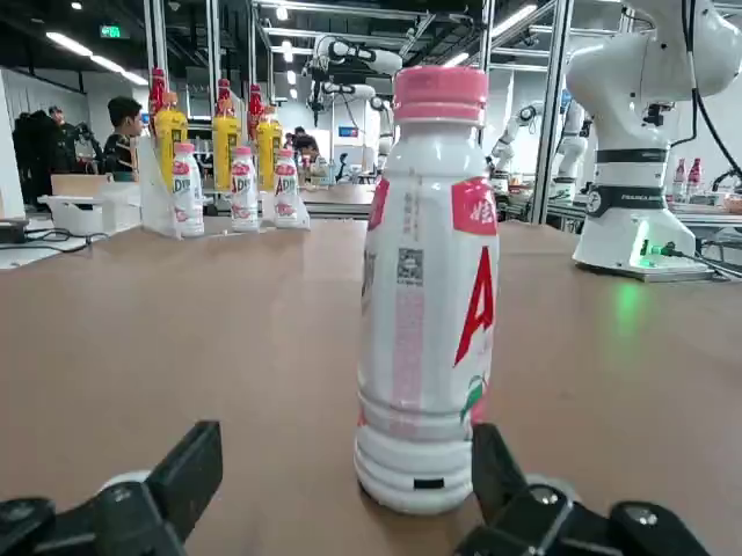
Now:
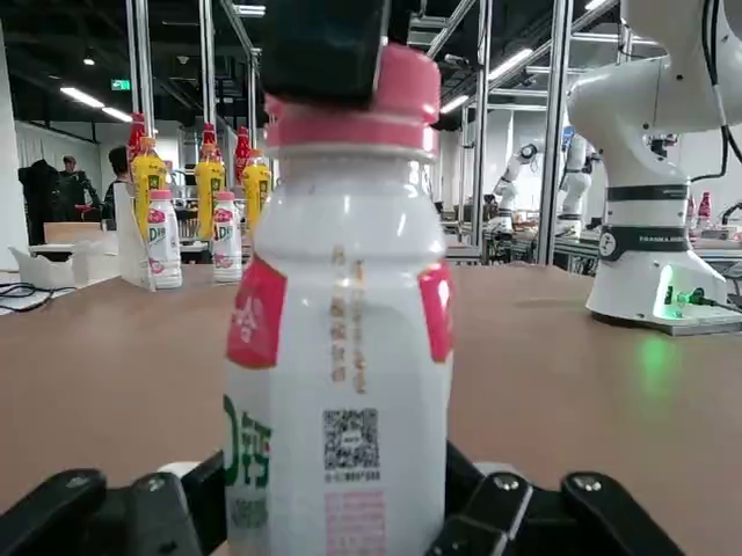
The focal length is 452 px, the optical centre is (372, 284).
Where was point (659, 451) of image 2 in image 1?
[617, 355]
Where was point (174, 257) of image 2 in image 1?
[197, 207]
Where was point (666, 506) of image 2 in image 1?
[615, 384]
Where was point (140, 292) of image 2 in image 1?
[166, 239]
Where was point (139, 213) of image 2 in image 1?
[164, 165]
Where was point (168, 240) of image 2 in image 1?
[192, 191]
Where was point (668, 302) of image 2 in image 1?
[643, 254]
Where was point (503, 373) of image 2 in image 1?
[499, 305]
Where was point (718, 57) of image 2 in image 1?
[695, 30]
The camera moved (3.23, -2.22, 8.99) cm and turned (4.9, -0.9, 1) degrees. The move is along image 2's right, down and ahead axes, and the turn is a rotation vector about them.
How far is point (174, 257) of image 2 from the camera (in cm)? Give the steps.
Match in image 1: (197, 207)
Lens distortion: small
Corrected for the turn = (197, 207) rotated by (-4.9, 0.9, -1) degrees = (206, 250)
Parallax in x = 206 − 174 = 32 px
Pixels from centre = 206 − 372 = -166 px
Depth = (focal length × move right − pixels from centre × move ahead) ÷ parallax = (452 × 3.23 − (-166) × 8.99) ÷ 32 = (1459.96 − (-1492.34)) ÷ 32 = 2952.3 ÷ 32 = 92.3 cm
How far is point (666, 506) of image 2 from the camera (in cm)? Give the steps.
Match in image 1: (615, 384)
Lens distortion: small
Corrected for the turn = (615, 384) rotated by (-4.9, 0.9, -1) degrees = (632, 422)
Parallax in y = 422 − 506 = -84 px
Pixels from centre = 422 − 284 = 138 px
Depth = (focal length × move down − pixels from centre × move ahead) ÷ parallax = (452 × (-2.22) − 138 × 8.99) ÷ (-84) = (-1003.44 − 1240.62) ÷ (-84) = -2244.06 ÷ (-84) = 26.7 cm
